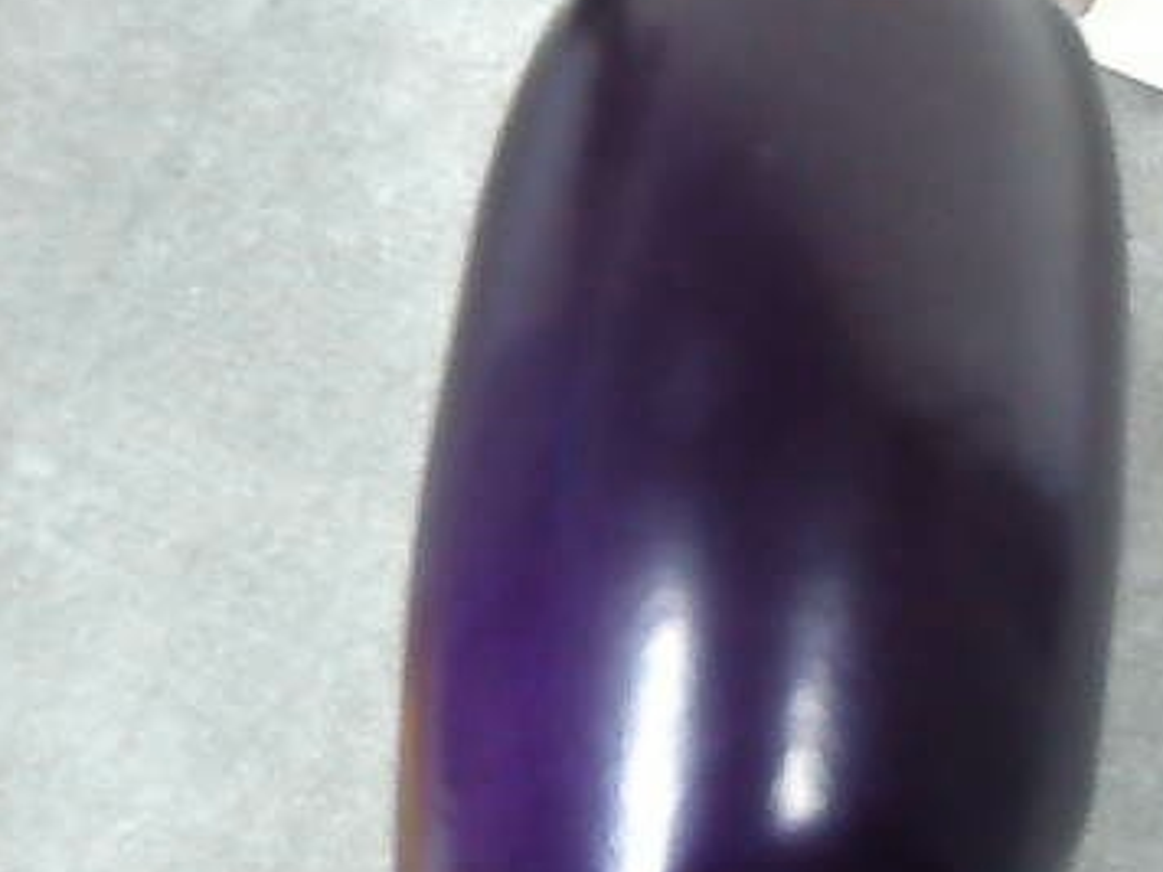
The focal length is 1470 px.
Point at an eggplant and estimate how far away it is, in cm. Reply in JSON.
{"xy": [759, 661], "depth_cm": 7.8}
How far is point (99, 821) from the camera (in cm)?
27.2
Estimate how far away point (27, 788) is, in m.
0.272
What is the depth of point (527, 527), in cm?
8.2
